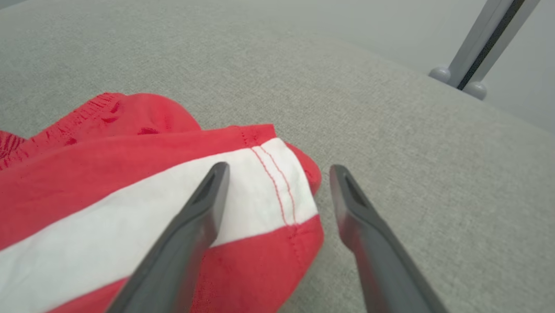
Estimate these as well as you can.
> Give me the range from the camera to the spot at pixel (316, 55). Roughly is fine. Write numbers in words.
Two hundred seventy-eight millimetres
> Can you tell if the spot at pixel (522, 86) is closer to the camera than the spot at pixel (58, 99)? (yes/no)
No
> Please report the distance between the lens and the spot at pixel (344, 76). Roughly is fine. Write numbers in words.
Two hundred fifty-two millimetres
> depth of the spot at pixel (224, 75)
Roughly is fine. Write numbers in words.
Two hundred forty millimetres
